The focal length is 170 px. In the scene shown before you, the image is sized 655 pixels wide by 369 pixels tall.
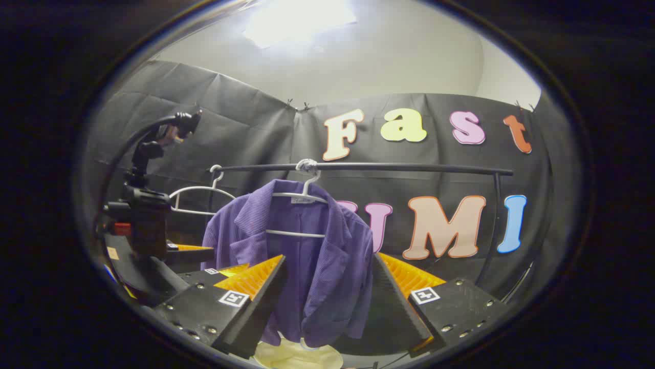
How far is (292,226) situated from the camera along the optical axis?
0.339 metres

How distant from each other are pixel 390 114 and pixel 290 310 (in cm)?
108.6

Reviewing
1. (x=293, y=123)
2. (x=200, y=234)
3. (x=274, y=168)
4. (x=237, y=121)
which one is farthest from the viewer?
(x=293, y=123)

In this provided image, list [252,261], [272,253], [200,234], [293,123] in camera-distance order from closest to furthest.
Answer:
[252,261], [272,253], [200,234], [293,123]

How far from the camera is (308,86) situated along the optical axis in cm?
116.1

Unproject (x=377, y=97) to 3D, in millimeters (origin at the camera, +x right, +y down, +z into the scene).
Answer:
(335, -709, 929)

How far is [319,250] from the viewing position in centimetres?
34.3

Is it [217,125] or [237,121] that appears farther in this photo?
[237,121]

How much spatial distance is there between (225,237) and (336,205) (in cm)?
25.8

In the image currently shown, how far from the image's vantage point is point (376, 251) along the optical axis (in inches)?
25.71

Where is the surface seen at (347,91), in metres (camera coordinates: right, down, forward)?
(0.154, -0.890, 1.110)

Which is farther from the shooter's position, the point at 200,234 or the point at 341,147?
the point at 341,147

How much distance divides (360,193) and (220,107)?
0.969m

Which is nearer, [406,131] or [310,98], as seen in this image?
[406,131]

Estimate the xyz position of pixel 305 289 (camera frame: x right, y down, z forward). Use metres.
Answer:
(-0.052, 0.253, 0.296)

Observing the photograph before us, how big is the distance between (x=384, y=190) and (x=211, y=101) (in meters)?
1.089

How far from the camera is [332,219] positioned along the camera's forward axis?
35.0cm

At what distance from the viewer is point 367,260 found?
0.387 m

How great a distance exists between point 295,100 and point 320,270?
1.516 metres

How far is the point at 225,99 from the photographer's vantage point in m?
0.705

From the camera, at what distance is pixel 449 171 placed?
28.9 cm

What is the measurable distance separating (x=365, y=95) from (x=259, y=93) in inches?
31.75

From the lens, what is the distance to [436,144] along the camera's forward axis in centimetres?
64.3
